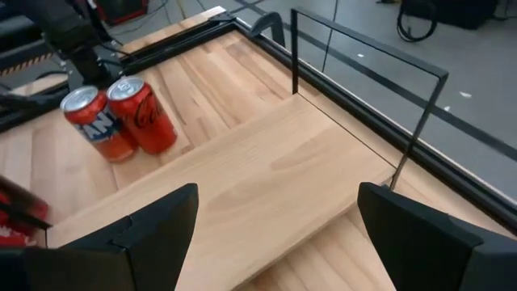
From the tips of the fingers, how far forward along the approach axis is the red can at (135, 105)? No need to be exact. That'd be 28 cm.
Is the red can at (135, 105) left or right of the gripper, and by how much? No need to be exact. From here, 18 cm left.
